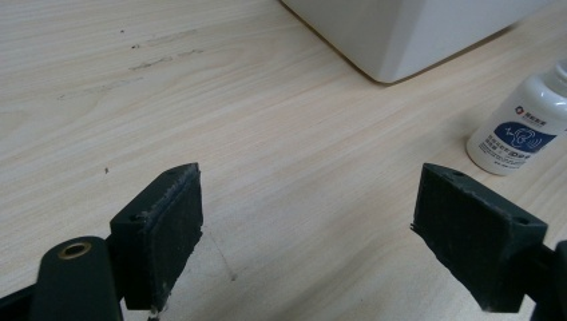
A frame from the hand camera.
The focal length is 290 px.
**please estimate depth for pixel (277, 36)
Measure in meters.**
0.235 meters

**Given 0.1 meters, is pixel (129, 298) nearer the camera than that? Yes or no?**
yes

